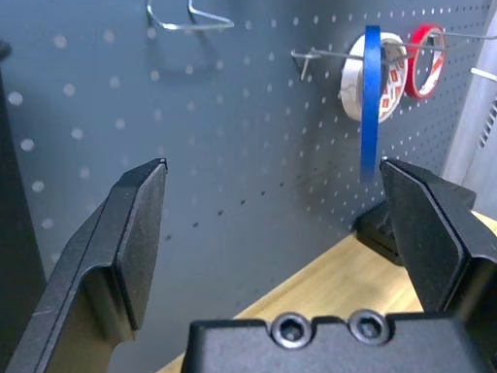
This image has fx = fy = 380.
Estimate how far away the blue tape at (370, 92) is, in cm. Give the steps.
Actual size ≈ 12.3 cm
Opposite edges: (368, 180), (373, 27)
Size in the image = √((373 − 368)² + (180 − 27)²) = 153 px
Distance from the camera = focal length × actual size ÷ size in the image = 380 × 12.3 ÷ 153 = 30.5 cm
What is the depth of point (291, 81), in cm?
32.1
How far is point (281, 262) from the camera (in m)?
0.414
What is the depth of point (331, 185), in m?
0.431
